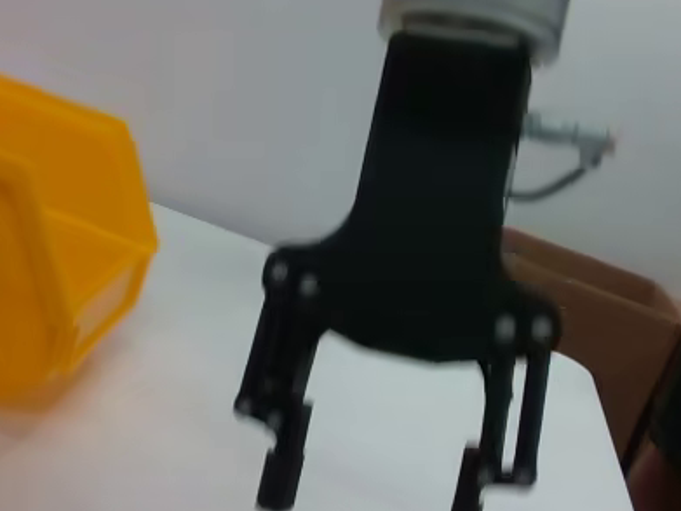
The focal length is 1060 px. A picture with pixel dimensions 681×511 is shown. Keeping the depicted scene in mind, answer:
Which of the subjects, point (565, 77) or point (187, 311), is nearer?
point (187, 311)

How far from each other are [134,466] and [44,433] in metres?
0.04

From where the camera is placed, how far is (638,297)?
109.71 inches

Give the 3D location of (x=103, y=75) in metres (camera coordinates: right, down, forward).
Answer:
(-0.194, -0.147, 0.862)

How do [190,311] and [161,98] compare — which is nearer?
[190,311]

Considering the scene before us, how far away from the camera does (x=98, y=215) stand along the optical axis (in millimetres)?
562

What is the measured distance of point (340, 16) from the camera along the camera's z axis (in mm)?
836

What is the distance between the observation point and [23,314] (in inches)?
17.65

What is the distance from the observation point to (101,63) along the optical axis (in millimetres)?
859

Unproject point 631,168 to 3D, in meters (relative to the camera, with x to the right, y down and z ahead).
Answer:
(0.755, -0.227, 2.787)

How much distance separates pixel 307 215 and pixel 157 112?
0.15 metres

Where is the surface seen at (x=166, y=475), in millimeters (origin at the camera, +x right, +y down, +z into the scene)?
(-77, 97, 471)

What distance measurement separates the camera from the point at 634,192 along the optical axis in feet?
9.20

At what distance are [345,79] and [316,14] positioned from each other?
0.06 meters

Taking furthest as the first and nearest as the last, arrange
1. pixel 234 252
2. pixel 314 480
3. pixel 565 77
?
pixel 565 77, pixel 234 252, pixel 314 480

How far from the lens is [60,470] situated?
447mm

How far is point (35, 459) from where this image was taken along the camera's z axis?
449 millimetres

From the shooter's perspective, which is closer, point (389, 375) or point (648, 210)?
point (389, 375)

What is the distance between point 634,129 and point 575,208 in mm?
250

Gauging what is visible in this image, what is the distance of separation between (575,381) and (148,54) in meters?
0.42

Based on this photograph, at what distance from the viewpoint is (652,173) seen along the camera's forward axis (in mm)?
2789

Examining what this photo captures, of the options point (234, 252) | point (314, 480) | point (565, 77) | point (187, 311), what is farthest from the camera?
point (565, 77)

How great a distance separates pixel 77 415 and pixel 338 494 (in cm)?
12.9
